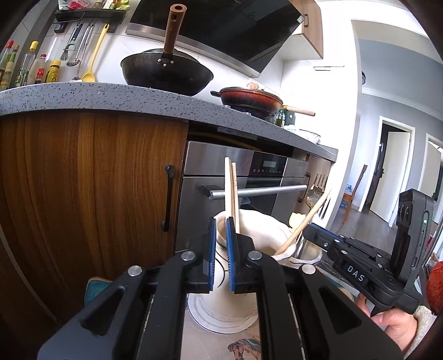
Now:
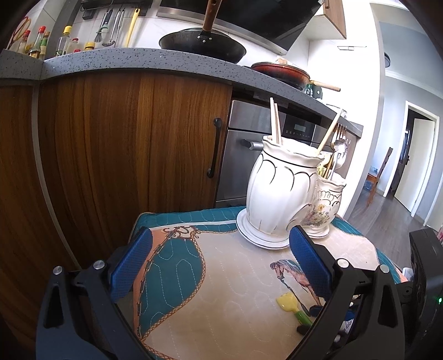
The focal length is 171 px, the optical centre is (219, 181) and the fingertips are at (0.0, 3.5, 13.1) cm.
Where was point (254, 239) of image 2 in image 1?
[209, 326]
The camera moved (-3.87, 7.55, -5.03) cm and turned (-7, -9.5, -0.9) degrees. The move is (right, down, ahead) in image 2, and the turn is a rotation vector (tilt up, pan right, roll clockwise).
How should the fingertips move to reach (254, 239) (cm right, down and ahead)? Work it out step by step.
Same point in image 1: (209, 326)
Lens distortion: too large to triangulate
Estimated depth ≈ 22.5 cm
Right of the camera ≈ 4.9 cm
Down from the camera ≈ 8.1 cm
Offset = (right, down, depth) − fingertips = (4.9, 8.1, 22.5) − (0.0, 3.5, 13.1) = (4.9, 4.6, 9.4) cm
Between the fingers? no
